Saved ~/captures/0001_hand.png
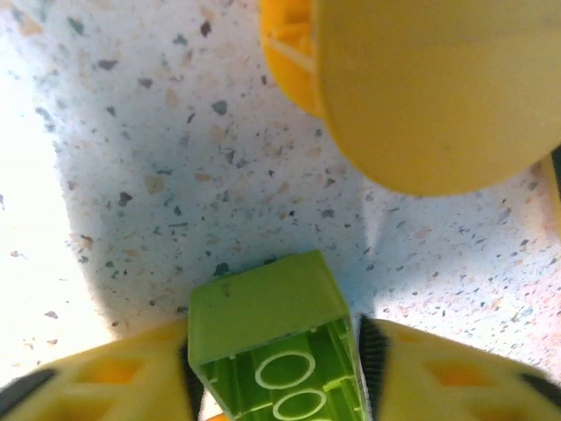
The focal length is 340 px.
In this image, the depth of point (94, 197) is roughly 6.5 cm.
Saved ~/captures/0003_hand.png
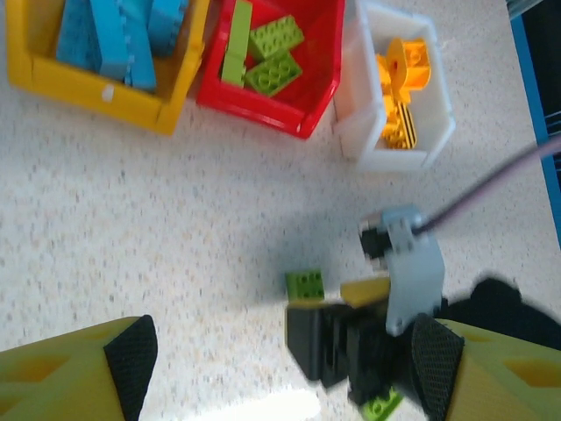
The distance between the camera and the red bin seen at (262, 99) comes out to 32.2 cm.
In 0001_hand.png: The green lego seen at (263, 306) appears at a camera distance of 6.9 cm.
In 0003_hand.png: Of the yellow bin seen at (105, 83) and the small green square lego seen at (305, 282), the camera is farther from the small green square lego.
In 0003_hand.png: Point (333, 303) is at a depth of 24.3 cm.
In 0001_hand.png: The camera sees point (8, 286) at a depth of 7.1 cm.
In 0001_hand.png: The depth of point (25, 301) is 7.4 cm.
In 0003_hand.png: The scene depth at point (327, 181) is 39.6 cm.
